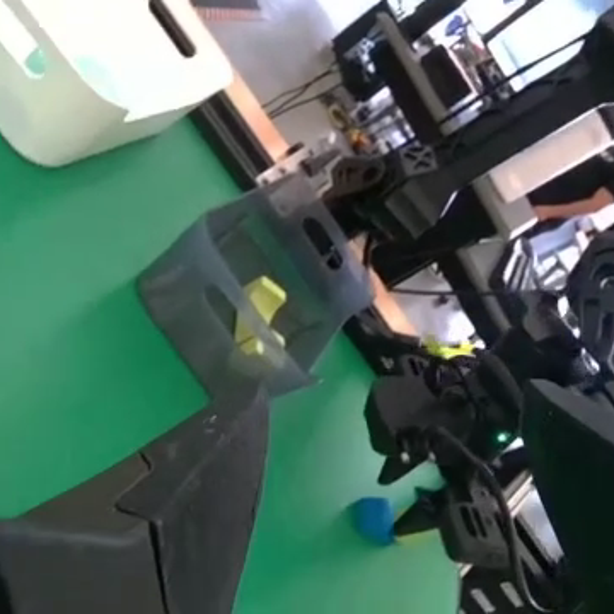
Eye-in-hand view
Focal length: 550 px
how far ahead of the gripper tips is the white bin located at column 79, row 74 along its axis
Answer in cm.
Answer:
24.1 cm
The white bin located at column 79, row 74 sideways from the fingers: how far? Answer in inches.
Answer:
left 6.3 in
